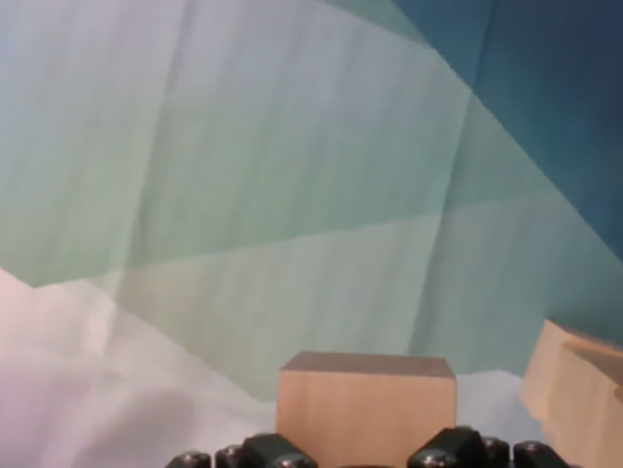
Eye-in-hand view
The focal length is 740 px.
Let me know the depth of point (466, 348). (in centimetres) Its depth is about 53 cm.
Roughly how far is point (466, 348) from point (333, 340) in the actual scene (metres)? About 0.10 m.
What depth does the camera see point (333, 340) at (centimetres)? Close to 54 cm.
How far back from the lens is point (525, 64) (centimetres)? It's 51 cm away.
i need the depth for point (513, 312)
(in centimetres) Maybe 52 cm.
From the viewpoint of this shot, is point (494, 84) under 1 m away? Yes.
